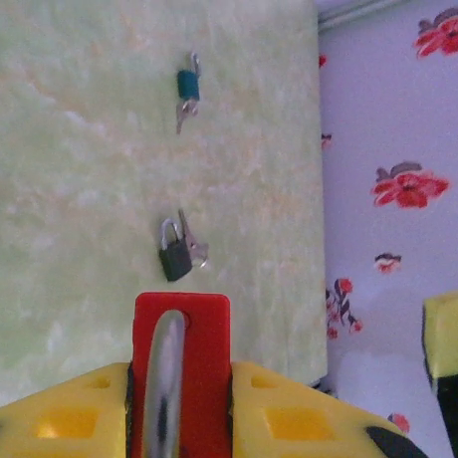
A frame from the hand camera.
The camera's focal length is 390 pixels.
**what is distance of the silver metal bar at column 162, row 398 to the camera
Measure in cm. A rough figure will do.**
7 cm

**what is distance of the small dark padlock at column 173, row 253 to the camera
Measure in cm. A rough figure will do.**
33 cm

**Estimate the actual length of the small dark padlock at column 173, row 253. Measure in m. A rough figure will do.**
0.05 m

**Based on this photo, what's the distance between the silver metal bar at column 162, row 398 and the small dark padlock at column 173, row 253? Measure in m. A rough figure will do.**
0.26 m

